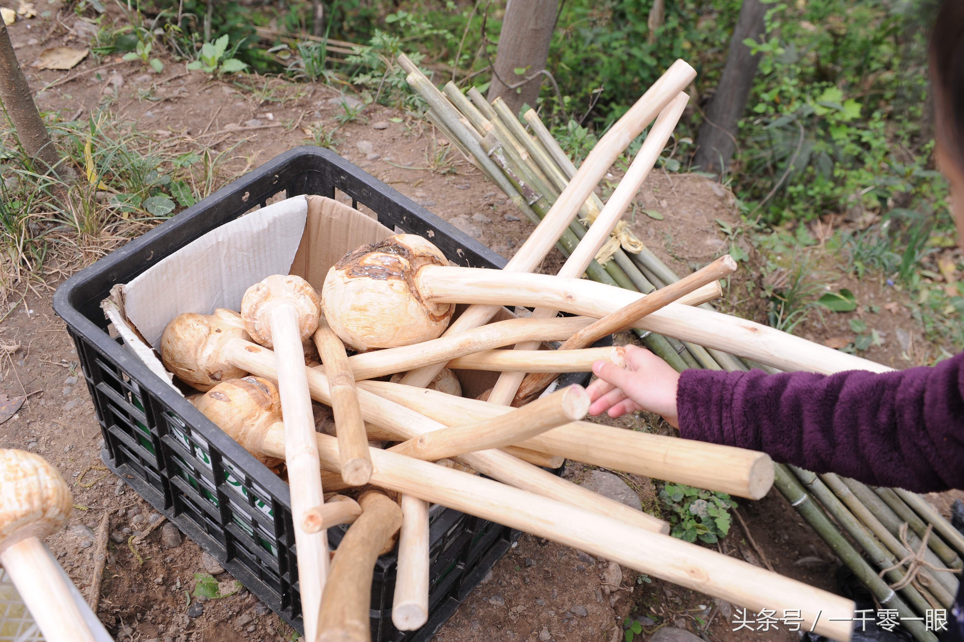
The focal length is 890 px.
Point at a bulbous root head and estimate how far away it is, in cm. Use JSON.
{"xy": [384, 295], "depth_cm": 91.4}
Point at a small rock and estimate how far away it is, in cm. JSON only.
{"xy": [613, 489], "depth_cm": 120.6}
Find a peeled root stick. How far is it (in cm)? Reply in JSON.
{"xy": [607, 445], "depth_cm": 76.0}
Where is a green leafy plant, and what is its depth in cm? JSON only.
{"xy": [697, 513], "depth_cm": 123.3}
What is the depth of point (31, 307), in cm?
120.6
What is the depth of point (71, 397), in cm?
113.6
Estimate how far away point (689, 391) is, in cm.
82.4
